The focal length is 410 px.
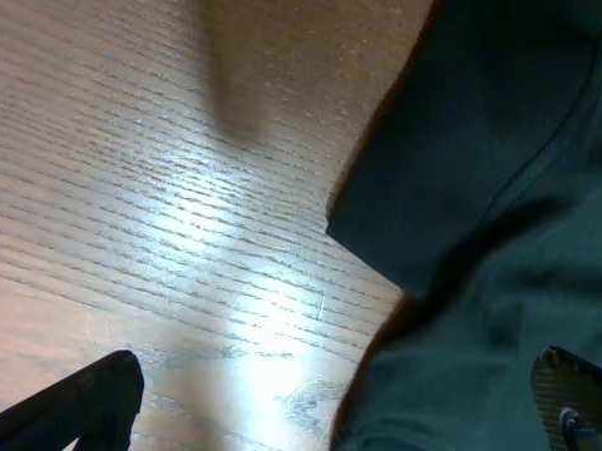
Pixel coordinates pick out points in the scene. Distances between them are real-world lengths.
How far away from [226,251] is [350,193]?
0.060 meters

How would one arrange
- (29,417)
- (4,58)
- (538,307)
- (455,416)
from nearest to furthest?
(29,417) → (4,58) → (538,307) → (455,416)

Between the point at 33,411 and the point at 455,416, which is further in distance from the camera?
the point at 455,416

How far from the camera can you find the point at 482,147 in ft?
0.543

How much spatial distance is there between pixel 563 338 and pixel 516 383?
0.038 metres

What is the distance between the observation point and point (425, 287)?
0.193 m

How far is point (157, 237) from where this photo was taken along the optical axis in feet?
0.584

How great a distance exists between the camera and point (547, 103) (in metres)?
0.158

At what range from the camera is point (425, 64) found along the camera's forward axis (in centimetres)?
15.2

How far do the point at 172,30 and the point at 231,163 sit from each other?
0.051m

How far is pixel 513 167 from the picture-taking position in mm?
169

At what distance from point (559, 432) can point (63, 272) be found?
0.188 metres

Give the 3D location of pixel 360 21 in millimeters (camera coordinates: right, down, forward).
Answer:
(22, -74, 146)

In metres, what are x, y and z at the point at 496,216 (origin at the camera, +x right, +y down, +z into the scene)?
(0.089, -0.004, 0.179)

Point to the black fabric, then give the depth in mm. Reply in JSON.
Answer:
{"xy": [561, 188], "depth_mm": 174}

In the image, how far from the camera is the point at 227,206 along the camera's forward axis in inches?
6.85

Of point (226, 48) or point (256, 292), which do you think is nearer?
point (226, 48)

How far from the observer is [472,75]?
0.154 m
